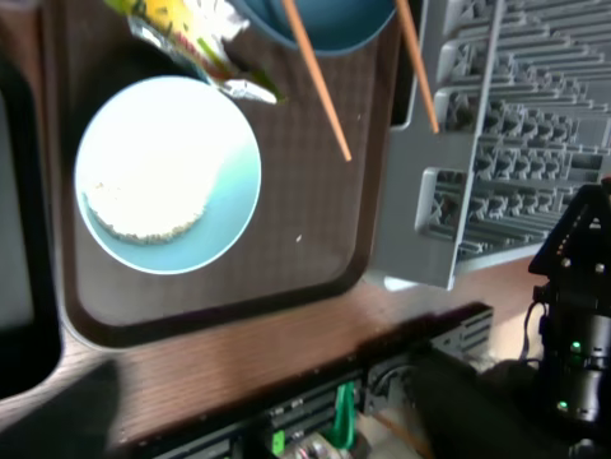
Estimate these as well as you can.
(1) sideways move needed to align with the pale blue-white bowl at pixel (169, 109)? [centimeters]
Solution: left by 7 centimeters
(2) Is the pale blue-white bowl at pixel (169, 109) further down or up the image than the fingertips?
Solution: up
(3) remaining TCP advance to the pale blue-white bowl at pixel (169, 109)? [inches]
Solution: 8 inches
